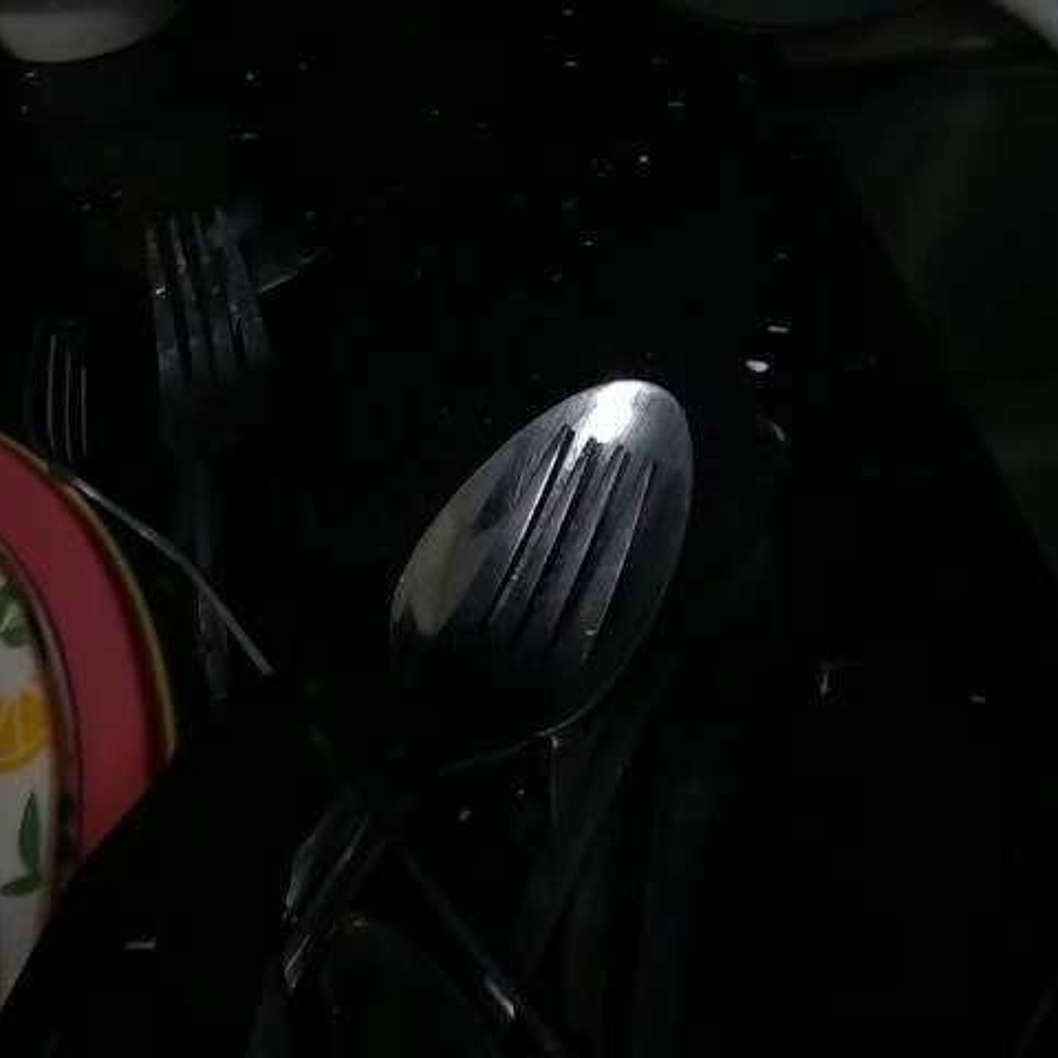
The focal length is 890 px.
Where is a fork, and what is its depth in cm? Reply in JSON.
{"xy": [212, 340], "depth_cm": 20.1}
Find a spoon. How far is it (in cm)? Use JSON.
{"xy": [532, 589], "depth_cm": 15.6}
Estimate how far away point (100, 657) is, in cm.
11.3
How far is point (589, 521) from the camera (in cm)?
16.2
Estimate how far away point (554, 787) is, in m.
0.14
